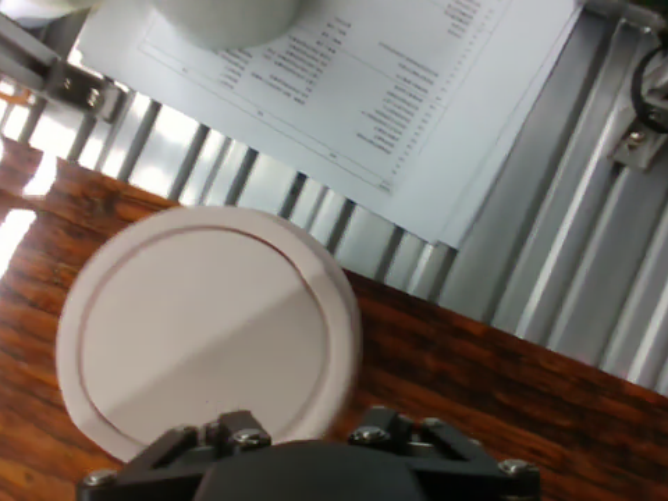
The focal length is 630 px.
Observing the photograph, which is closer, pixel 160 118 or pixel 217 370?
pixel 217 370

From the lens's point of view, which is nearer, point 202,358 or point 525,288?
point 202,358

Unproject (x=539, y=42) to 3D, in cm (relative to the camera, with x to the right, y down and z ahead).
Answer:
(14.1, -14.4, 43.7)

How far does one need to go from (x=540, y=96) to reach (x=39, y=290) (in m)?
0.376

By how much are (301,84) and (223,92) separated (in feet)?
0.183

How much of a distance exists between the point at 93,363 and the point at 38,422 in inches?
8.13

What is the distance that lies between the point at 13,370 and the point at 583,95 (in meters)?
0.440

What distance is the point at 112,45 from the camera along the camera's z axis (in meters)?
0.447

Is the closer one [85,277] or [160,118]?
[85,277]

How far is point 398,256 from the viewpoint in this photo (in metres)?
0.436

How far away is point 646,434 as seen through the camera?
42.2cm

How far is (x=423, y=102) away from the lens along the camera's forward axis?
1.437 feet

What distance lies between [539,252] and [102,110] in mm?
319

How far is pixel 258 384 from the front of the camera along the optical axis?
282 mm

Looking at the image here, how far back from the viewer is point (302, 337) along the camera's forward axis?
0.280 metres

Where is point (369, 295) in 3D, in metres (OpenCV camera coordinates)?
(0.024, 0.031, 0.434)

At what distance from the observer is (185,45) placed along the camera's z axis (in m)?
0.446

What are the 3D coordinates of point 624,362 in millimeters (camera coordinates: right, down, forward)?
(193, 75, 426)

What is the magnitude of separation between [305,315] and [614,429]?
0.856ft

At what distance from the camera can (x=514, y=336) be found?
42.9cm

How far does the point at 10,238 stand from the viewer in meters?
0.445
